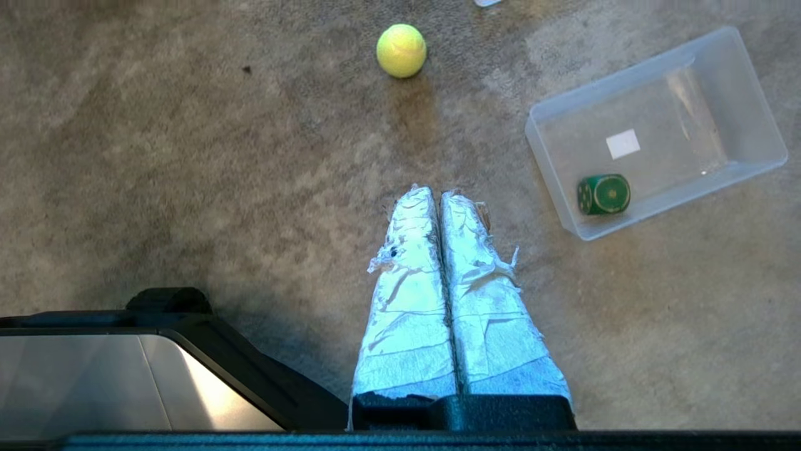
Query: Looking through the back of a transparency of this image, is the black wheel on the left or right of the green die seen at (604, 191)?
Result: right
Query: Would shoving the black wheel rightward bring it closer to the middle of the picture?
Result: yes
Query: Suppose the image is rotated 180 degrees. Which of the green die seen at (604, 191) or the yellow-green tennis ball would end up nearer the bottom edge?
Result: the yellow-green tennis ball
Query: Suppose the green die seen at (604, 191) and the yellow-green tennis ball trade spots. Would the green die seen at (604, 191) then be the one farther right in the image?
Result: no
